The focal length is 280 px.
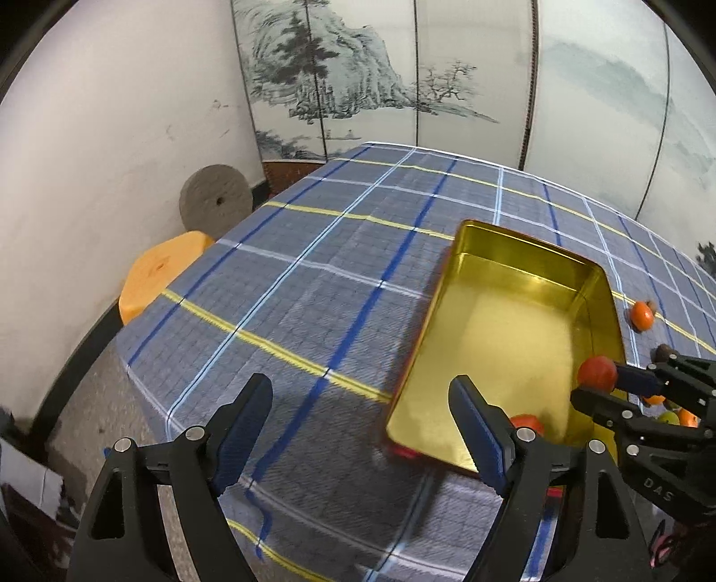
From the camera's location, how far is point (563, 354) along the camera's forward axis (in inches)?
8.02

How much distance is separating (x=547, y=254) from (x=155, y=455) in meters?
0.337

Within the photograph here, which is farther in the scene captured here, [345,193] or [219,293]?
[345,193]

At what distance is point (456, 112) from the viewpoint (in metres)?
0.801

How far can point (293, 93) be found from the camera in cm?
107.2

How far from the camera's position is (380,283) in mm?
279

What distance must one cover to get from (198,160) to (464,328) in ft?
5.159

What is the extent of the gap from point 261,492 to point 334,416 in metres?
0.079

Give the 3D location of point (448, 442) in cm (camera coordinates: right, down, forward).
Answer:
(6.3, 9.8, 17.0)

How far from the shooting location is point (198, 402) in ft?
0.646

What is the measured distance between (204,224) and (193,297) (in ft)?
4.169

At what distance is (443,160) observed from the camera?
51.5 centimetres

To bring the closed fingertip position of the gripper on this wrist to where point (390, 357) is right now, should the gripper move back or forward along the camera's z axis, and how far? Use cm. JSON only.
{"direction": "forward", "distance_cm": 9.1}

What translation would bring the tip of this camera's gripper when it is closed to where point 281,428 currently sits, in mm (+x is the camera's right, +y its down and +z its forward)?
(-57, 58, 54)

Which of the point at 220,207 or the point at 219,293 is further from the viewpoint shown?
the point at 220,207

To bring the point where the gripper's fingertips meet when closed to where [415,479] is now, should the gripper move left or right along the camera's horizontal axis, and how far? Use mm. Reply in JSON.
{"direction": "right", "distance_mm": 38}

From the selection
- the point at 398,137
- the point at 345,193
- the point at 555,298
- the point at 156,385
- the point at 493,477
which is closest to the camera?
the point at 493,477

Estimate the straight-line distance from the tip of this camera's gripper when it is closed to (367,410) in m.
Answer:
0.076

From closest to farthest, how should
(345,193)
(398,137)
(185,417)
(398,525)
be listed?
1. (398,525)
2. (185,417)
3. (345,193)
4. (398,137)

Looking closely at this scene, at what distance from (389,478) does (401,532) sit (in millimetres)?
40

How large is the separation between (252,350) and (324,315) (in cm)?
7.4

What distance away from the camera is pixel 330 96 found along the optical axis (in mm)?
1029

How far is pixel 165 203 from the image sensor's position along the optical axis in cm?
110.4

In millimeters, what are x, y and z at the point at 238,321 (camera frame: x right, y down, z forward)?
(-120, 18, 256)

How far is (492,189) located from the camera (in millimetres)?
421

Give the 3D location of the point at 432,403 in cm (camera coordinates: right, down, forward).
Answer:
(5.5, 7.4, 19.1)

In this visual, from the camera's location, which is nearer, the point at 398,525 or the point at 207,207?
the point at 398,525
